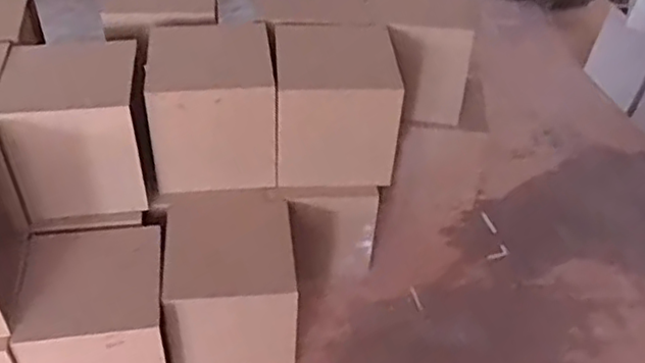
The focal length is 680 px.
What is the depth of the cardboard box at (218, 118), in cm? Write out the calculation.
Edges: (209, 25), (209, 190)
Physical size ≈ 15.4 cm
Apparent size = 190 − 25 = 165 px
Depth = focal length × physical size / apparent size = 680 × 15.4 / 165 = 63.5 cm
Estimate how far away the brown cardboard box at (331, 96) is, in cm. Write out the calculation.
Edges: (339, 26), (339, 186)
Physical size ≈ 15.3 cm
Apparent size = 186 − 26 = 160 px
Depth = focal length × physical size / apparent size = 680 × 15.3 / 160 = 65.0 cm
